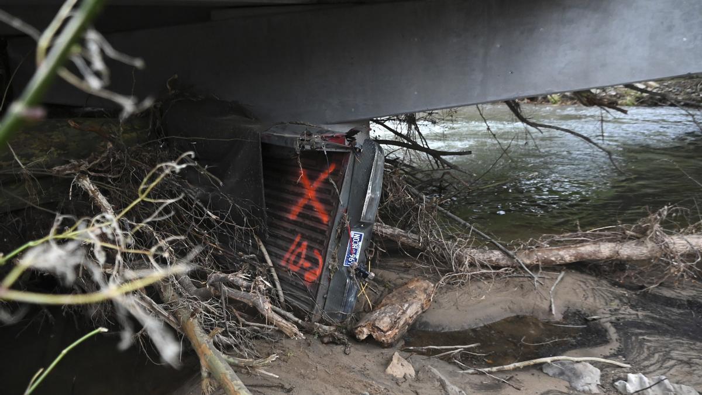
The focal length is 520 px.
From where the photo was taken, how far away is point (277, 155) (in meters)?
5.11

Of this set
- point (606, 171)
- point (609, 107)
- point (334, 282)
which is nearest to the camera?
point (334, 282)

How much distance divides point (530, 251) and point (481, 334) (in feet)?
3.88

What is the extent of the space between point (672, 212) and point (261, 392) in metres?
5.79

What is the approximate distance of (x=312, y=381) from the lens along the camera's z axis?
13.2 feet

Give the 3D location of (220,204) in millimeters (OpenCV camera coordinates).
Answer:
(-1273, 69, 5133)

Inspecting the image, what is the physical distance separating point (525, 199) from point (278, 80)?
461 cm

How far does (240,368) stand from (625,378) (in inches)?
114

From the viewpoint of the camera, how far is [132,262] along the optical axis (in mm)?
4270

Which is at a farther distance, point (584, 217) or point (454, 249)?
point (584, 217)

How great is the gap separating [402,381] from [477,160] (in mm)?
7693

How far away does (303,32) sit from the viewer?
571 cm

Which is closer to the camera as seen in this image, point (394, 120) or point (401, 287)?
point (401, 287)

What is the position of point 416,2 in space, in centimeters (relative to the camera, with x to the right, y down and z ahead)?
(67, -200, 538)

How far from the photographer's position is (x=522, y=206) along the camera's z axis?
8.14 metres

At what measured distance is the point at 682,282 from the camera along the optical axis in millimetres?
5363

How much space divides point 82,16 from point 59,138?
5472 mm

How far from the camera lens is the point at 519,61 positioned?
211 inches

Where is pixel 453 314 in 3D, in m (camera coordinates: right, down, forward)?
(1.00, 1.15, 5.16)

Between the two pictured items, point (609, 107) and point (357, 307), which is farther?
point (609, 107)

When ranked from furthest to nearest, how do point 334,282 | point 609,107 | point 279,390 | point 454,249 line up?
point 609,107 → point 454,249 → point 334,282 → point 279,390

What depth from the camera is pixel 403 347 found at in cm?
465

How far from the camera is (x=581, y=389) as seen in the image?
3.90 metres
